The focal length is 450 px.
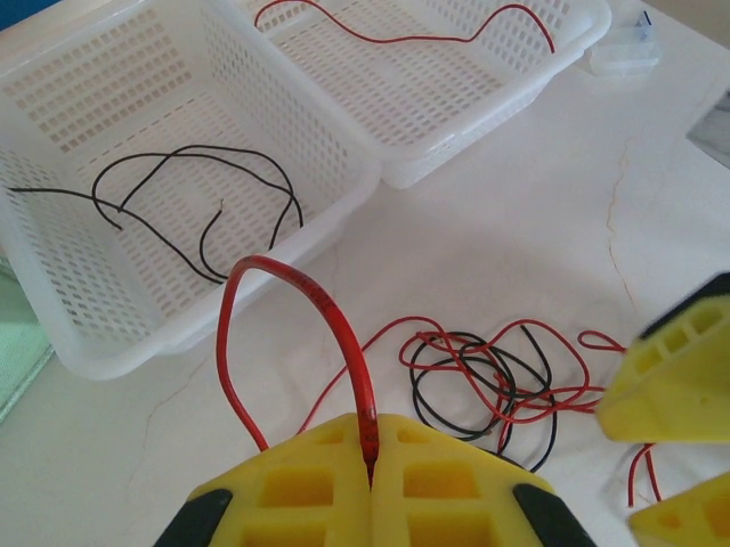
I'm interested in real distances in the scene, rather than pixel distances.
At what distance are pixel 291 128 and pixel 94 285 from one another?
22.1cm

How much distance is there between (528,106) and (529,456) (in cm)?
34.9

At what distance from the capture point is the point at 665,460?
33.2cm

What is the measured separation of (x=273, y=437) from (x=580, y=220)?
335mm

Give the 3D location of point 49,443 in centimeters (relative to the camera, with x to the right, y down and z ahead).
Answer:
(-26.7, 14.4, 37.4)

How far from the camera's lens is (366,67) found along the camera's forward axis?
1.672 ft

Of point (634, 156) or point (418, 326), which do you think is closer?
point (418, 326)

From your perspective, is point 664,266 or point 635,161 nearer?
point 664,266

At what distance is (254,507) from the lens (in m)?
0.060

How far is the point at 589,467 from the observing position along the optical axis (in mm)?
335

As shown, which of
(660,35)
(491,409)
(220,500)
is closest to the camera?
(220,500)

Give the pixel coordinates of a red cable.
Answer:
(400,39)

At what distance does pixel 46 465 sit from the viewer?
0.368 meters

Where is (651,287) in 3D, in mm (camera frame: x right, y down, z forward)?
(249, 13, 387)

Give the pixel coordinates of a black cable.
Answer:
(210, 222)

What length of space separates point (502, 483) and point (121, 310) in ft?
1.259

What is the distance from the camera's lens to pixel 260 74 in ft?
1.366

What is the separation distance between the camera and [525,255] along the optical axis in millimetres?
408

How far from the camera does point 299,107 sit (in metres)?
0.387
